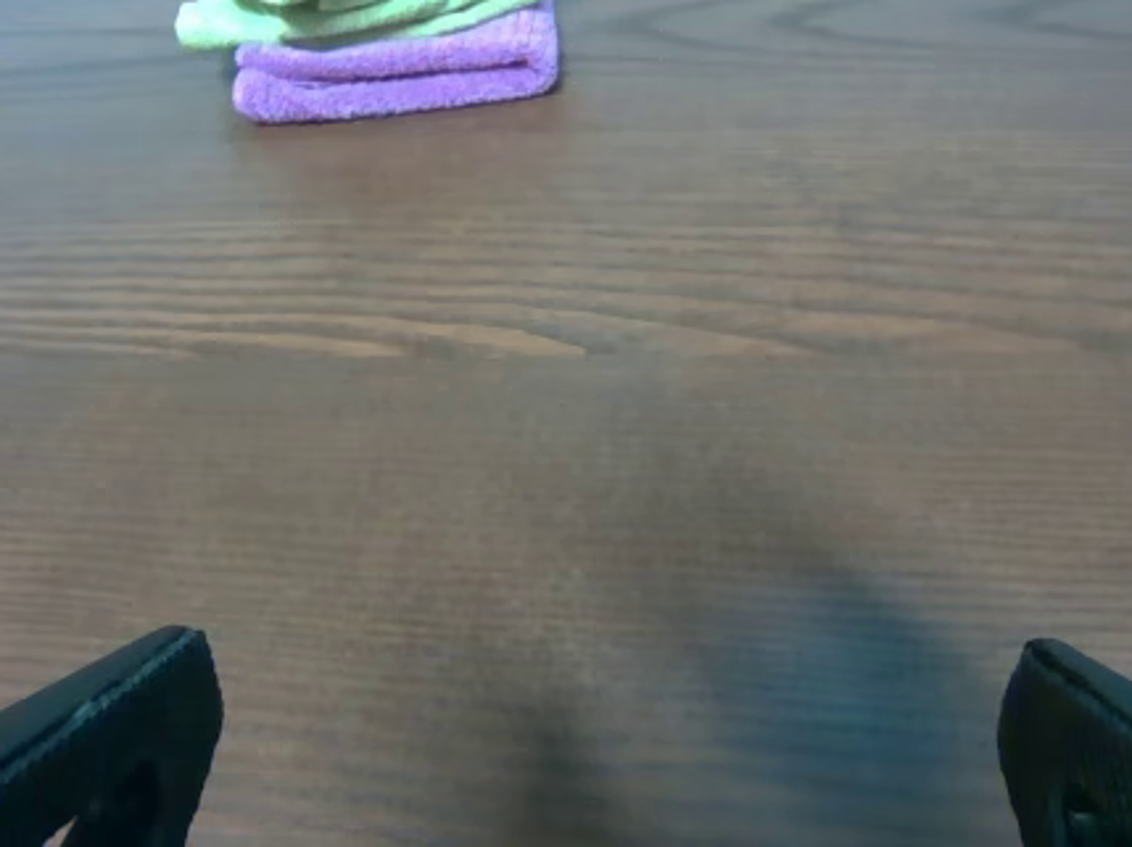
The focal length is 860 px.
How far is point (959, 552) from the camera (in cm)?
22.5
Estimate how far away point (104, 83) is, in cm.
45.9
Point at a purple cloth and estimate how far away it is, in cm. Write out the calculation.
Location: (486, 64)
Endpoints: (235, 107), (556, 31)
Apparent size = √((556 - 235)² + (107 - 31)²) = 330 px
Physical size ≈ 15.5 cm
Distance = focal length · physical size / apparent size = 860 · 15.5 / 330 = 40.4 cm
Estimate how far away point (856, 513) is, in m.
0.236
